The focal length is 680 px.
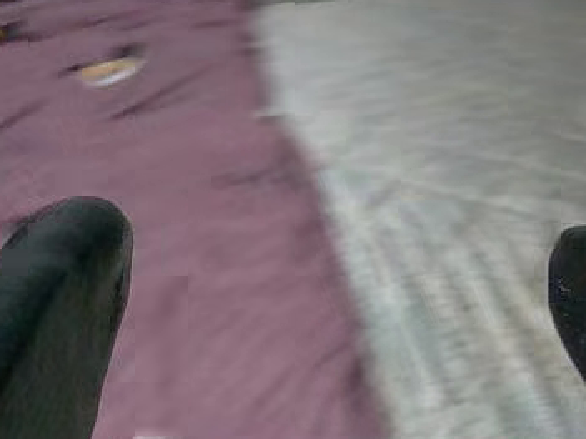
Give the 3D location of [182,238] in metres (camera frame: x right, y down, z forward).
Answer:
(-0.108, 0.018, 0.658)

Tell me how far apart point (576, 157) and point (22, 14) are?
3.078 ft

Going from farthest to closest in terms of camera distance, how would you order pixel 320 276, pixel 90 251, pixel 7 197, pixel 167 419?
pixel 7 197
pixel 320 276
pixel 167 419
pixel 90 251

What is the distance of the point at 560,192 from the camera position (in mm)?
724

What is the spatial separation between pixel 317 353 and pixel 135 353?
0.145 meters

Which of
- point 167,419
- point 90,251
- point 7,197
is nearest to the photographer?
point 90,251

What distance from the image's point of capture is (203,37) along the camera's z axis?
1075 millimetres

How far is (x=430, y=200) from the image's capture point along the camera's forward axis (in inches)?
28.56

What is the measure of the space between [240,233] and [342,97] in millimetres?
374

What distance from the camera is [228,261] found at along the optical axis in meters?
0.622

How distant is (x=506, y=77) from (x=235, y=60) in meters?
0.404

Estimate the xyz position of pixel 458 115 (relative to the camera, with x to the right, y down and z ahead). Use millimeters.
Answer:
(220, -139, 885)

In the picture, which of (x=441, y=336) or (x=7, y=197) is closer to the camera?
(x=441, y=336)

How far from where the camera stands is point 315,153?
822 mm

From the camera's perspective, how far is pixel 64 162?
0.803 metres

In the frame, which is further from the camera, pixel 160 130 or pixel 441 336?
pixel 160 130

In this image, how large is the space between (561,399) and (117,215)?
1.568 feet

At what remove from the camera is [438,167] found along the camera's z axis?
2.561 ft

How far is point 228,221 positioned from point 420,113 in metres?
0.355

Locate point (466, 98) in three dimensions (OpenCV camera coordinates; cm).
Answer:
(24.2, -16.9, 92.6)

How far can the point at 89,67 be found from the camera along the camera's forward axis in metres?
1.020

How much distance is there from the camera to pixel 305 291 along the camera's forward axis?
575mm
